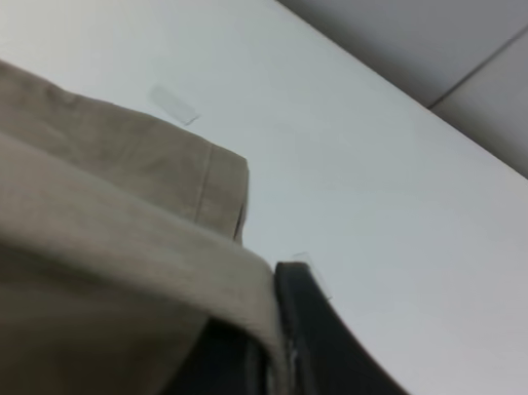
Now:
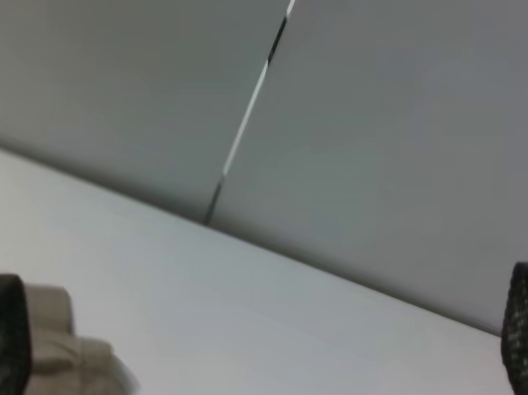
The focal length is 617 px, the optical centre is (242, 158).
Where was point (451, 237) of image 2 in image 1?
out of view
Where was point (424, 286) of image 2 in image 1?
out of view
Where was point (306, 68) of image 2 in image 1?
out of view
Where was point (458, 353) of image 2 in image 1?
out of view
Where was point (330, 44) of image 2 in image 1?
out of view
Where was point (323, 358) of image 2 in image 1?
out of view
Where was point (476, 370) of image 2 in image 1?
out of view
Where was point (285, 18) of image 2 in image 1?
out of view
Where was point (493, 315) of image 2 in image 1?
out of view
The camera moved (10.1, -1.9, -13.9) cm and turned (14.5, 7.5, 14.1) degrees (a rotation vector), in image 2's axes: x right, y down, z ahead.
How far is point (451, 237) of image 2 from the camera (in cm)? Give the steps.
Same point in image 1: out of view, so can't triangulate
Depth by eye ≈ 54.0 cm
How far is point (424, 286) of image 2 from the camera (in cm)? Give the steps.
Same point in image 1: out of view, so can't triangulate
Depth by eye ≈ 58.8 cm
